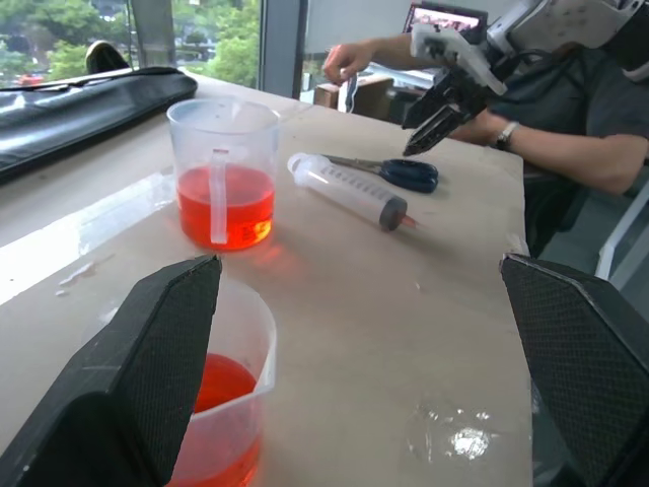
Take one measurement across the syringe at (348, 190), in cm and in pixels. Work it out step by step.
True size: about 16.2 cm
Edges: (289, 159), (416, 225)
Size in the image = sqrt((416 - 289)^2 + (225 - 159)^2) = 143 px
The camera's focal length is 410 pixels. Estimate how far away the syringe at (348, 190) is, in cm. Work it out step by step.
Distance from the camera = focal length * true size / size in the image = 410 * 16.2 / 143 = 46.4 cm
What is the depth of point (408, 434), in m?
0.22
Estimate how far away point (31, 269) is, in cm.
28.1
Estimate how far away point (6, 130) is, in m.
0.41
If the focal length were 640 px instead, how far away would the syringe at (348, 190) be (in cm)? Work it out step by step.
Distance from the camera = focal length * true size / size in the image = 640 * 16.2 / 143 = 72.5 cm
